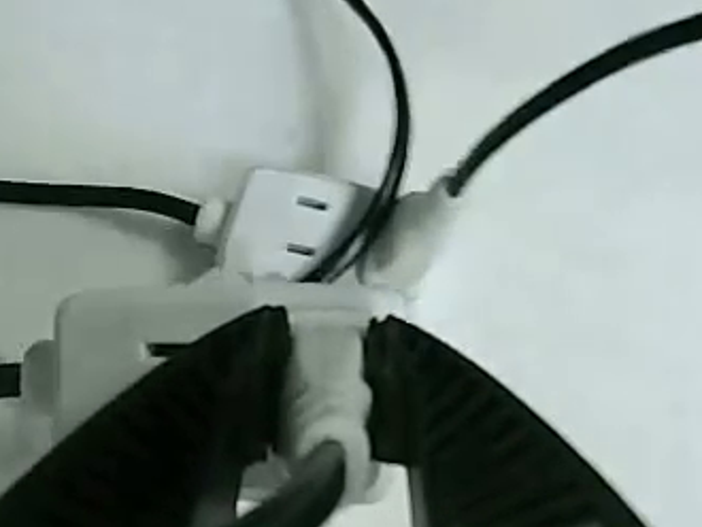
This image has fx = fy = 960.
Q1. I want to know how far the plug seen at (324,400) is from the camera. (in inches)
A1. Approx. 5.0 inches.

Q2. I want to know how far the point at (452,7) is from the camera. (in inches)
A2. Approx. 10.8 inches.

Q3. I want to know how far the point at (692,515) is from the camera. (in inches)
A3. Approx. 8.9 inches.

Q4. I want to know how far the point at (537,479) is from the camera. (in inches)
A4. Approx. 4.0 inches.

